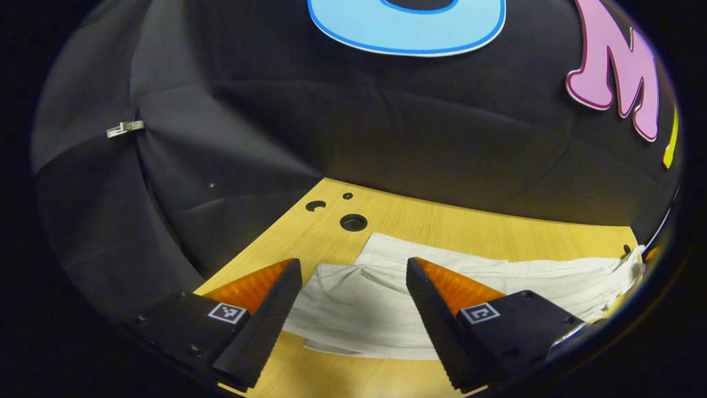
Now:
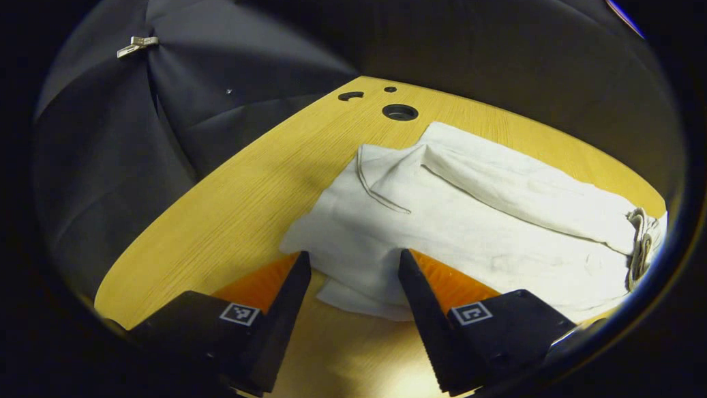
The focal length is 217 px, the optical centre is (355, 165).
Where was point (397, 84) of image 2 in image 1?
[353, 188]
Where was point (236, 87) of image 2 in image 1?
[218, 181]
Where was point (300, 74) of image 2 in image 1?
[272, 175]
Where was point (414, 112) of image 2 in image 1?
[364, 221]
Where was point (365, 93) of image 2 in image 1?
[327, 202]
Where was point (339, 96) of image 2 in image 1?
[306, 205]
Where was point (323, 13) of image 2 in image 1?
[290, 126]
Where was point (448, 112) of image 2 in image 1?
[392, 218]
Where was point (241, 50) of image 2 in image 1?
[221, 149]
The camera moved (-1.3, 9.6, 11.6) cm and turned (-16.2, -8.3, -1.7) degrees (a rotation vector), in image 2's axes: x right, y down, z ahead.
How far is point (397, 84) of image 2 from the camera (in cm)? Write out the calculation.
In image 1: (353, 188)
Lens distortion: too large to triangulate
Estimated depth ~ 40.3 cm
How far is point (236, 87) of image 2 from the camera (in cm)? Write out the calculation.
In image 1: (218, 181)
Lens distortion: too large to triangulate
Estimated depth ~ 42.4 cm
